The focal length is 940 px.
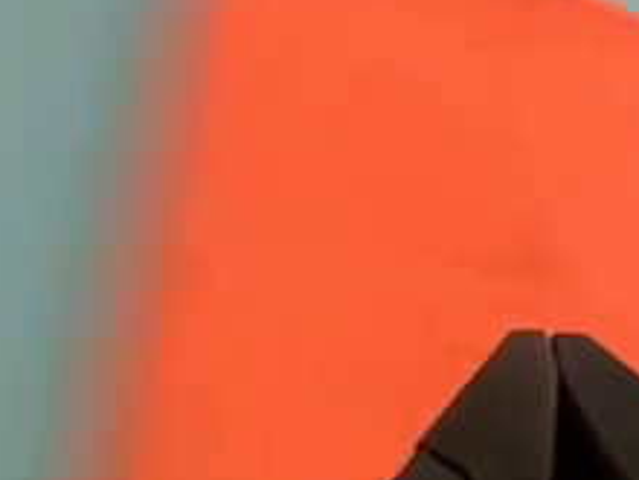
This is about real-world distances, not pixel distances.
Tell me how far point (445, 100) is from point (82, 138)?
0.368ft

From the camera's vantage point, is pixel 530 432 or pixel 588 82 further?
pixel 588 82

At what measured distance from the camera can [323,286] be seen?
0.27 m

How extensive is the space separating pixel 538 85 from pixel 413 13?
5.0cm

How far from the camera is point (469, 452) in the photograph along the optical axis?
0.07m

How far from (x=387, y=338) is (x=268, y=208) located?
0.05 metres

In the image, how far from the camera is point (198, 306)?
252 mm

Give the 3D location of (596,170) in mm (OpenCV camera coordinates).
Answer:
(96, -24, 310)

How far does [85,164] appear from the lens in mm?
267

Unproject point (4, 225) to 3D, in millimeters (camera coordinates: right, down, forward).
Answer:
(-80, -4, 253)

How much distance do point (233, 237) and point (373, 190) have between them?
4.6 cm

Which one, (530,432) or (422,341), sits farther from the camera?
(422,341)

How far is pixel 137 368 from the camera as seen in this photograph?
243mm

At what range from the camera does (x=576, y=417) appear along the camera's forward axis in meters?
0.08

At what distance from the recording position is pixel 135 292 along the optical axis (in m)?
0.25

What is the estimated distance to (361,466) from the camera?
0.815 feet

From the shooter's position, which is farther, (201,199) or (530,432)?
(201,199)

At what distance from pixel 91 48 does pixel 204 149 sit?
46 millimetres

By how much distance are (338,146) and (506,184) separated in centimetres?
5.7

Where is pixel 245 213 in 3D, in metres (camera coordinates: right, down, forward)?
(-0.020, -0.007, 0.265)

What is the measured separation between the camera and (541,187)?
0.30 metres
